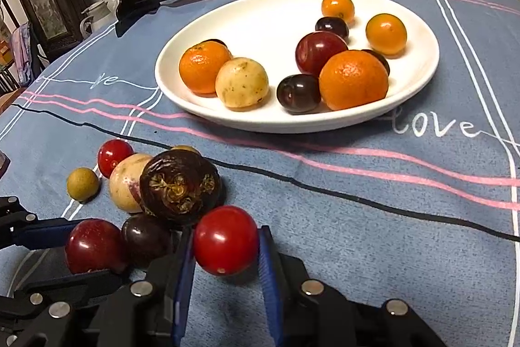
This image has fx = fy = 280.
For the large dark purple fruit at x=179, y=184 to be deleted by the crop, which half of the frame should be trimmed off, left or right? left
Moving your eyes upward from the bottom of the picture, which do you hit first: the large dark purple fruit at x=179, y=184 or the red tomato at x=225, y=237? the red tomato
